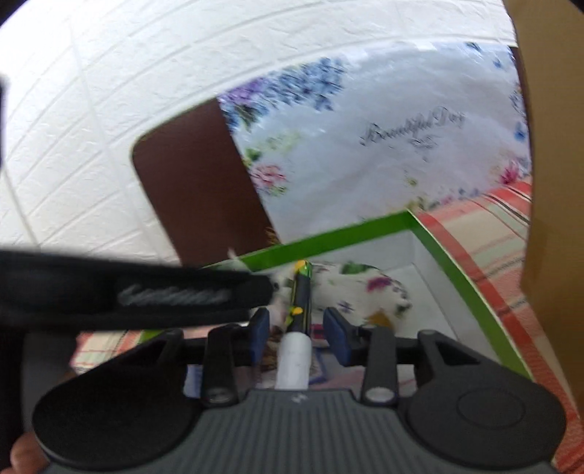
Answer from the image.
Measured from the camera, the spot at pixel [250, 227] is 39.0cm away.
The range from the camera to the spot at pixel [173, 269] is 6.3cm.
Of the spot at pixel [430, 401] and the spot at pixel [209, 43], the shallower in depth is the spot at pixel [430, 401].
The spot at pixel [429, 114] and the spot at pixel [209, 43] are 32.0cm apart.
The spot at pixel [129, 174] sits 35.9cm from the camera.
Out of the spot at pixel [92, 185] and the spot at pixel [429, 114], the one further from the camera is the spot at pixel [92, 185].
